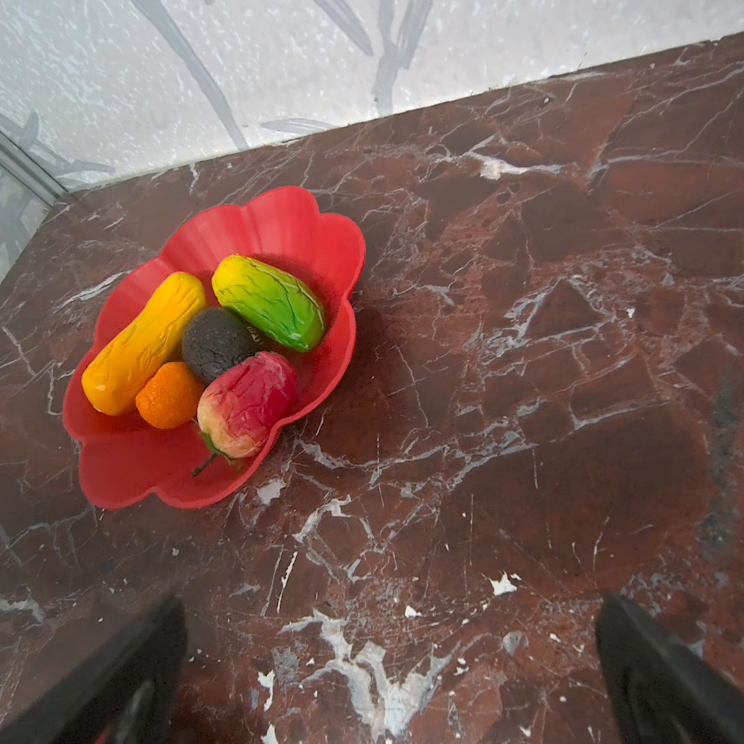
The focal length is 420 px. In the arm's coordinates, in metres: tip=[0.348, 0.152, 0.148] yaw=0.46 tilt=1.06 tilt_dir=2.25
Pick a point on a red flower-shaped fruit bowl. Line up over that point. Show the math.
Red flower-shaped fruit bowl: pixel (139, 460)
Where the gripper would land: (484, 632)
Offset right in the image ~ -0.226 m
Offset up in the image ~ 0.102 m
Image right, in the arm's axes = (cos(yaw), sin(yaw)) = (cos(0.46), sin(0.46)) = (0.896, 0.444)
Image up, in the arm's axes = (-sin(yaw), cos(yaw)) = (-0.444, 0.896)
Move = offset right * image right + offset up * image up = -0.226 * (0.896, 0.444) + 0.102 * (-0.444, 0.896) = (-0.248, -0.009) m
New position = tip + move = (0.348, 0.152) + (-0.248, -0.009) = (0.100, 0.143) m
Distance to move = sqrt((-0.248)**2 + (-0.009)**2) = 0.248 m
Lined up before the move (within 0.02 m)? 0.248 >= 0.02, so no
